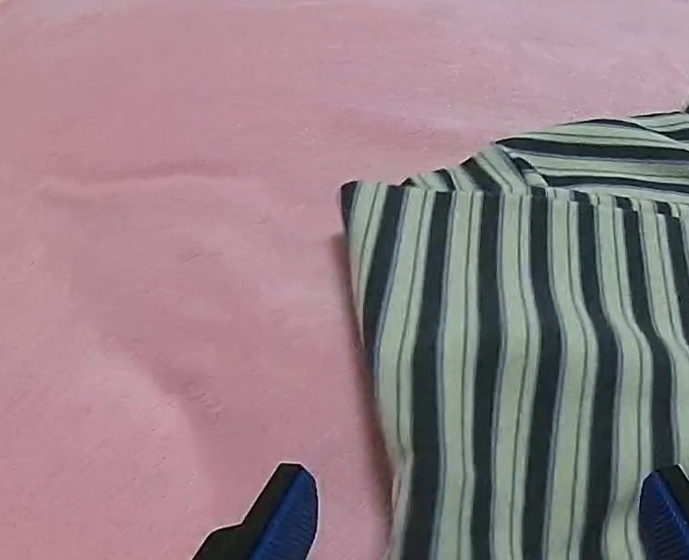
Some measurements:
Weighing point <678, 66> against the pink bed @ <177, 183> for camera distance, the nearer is the pink bed @ <177, 183>.
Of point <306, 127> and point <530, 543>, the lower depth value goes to point <530, 543>.
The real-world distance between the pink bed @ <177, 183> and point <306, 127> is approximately 3 inches.
